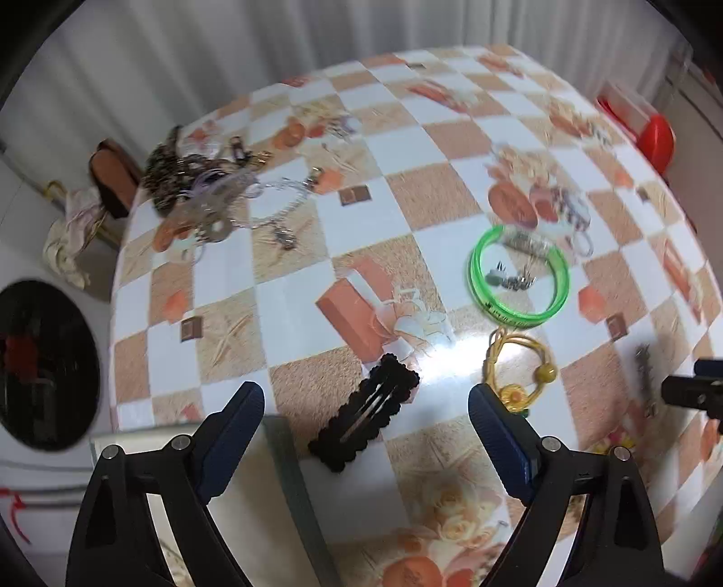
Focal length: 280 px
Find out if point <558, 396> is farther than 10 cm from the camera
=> Yes
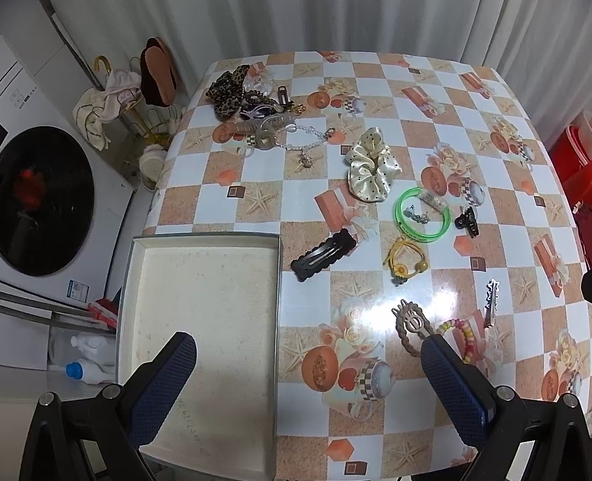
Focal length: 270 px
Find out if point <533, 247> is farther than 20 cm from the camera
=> Yes
